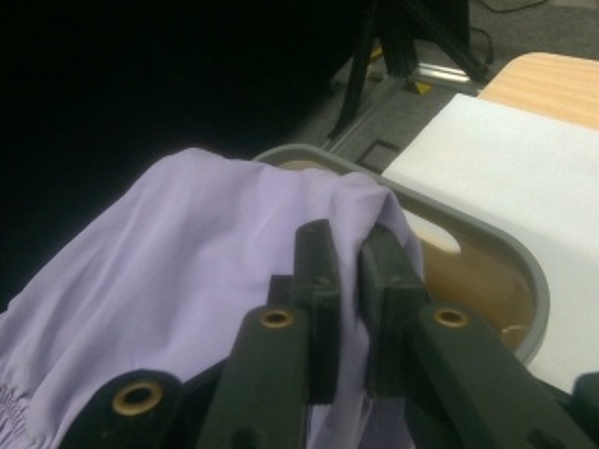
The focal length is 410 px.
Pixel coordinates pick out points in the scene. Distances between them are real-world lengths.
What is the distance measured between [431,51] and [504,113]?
1.223 m

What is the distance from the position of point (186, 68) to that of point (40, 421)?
98.7 cm

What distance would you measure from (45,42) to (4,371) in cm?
82.0

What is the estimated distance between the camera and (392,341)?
0.078m

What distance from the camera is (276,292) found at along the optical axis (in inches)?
3.40

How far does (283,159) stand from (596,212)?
0.203m

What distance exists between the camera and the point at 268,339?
0.220 ft

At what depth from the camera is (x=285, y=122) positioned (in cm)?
134.7

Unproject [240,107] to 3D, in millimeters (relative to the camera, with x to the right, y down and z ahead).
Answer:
(-170, -339, 1180)

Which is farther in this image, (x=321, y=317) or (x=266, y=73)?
(x=266, y=73)

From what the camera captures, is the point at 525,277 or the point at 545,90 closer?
the point at 525,277

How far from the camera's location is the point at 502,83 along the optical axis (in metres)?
0.380

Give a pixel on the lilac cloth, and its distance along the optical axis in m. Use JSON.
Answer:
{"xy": [218, 244], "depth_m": 0.156}

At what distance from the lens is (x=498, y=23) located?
1.435 metres

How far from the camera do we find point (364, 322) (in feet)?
0.288

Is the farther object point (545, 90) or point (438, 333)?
point (545, 90)

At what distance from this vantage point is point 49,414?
0.461ft

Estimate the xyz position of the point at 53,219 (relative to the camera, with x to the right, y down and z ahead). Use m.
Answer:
(-0.557, -0.011, 0.924)
